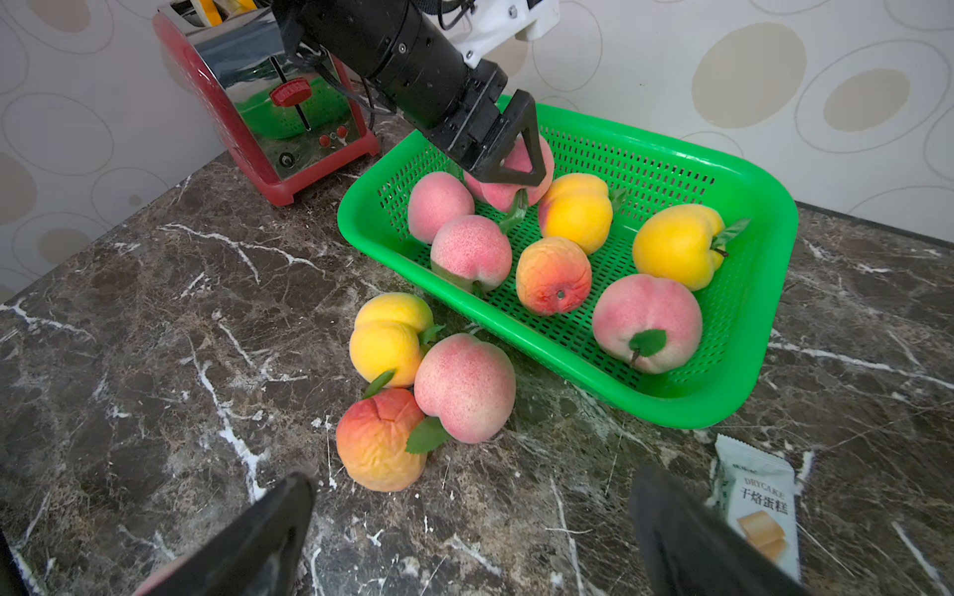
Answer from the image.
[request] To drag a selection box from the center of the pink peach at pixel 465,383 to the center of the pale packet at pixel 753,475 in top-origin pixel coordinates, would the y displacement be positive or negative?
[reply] positive
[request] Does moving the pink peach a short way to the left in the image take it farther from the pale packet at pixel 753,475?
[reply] yes
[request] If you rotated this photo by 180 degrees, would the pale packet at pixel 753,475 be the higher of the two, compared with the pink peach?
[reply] yes
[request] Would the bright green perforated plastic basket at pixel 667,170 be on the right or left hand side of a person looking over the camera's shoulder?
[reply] right
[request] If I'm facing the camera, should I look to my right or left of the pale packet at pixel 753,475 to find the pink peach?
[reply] right
